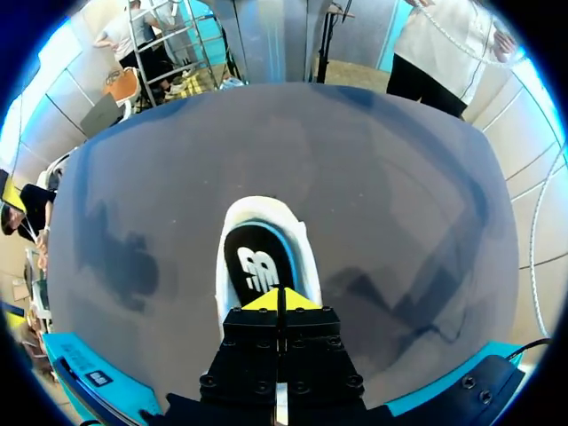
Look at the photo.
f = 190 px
**Question:** Pixel 140,307 or the dark insole located at 256,266, which one's closer?
**Answer:** the dark insole located at 256,266

**Question:** Pixel 282,67 or pixel 250,168, which one's closer?
**Answer:** pixel 250,168

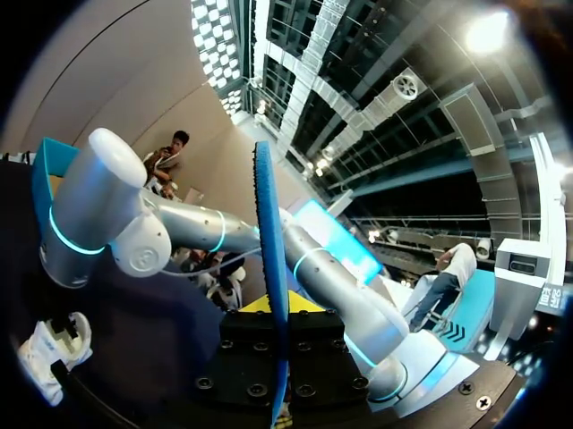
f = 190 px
**Question:** Pixel 213,201 or pixel 436,132, which one's closer?
**Answer:** pixel 213,201

**Question:** Pixel 252,196 or pixel 423,236, which one's closer?
**Answer:** pixel 252,196

